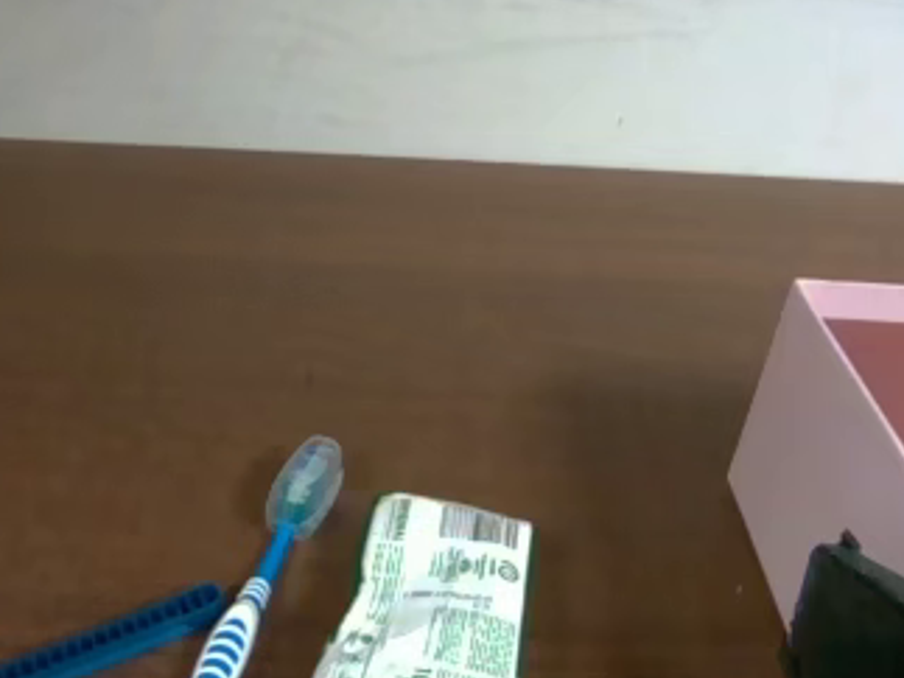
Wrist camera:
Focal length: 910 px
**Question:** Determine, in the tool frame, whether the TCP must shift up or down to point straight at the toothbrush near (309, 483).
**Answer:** down

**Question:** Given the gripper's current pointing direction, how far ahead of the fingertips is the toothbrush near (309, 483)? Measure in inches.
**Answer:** 7.3

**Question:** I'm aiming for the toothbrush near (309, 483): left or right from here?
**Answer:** left

